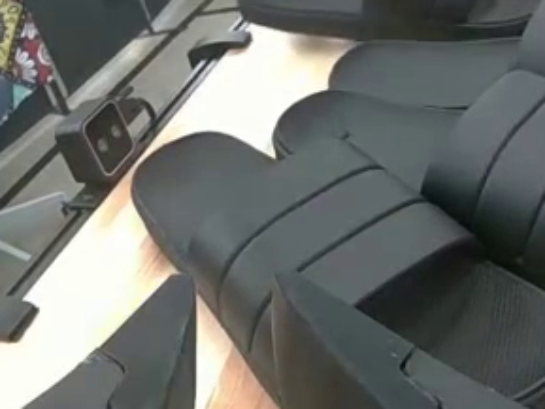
Please tell me the depth of pixel (172, 389) as seen from the camera. Reply in plain English. I'd estimate 65 mm.
How much extra distance from the camera does pixel (125, 16) have compared with pixel (508, 172)? Reply in plain English. Looks like 2772 mm.
Nearer to camera: pixel (400, 315), or pixel (351, 377)? Reply in plain English. Going with pixel (351, 377).
From this vantage point, how far off is pixel (517, 334)? Reply in plain English. That's 232 mm.
what is distance of pixel (536, 372) to the camera
Reply in plain English. I'd say 217 mm.
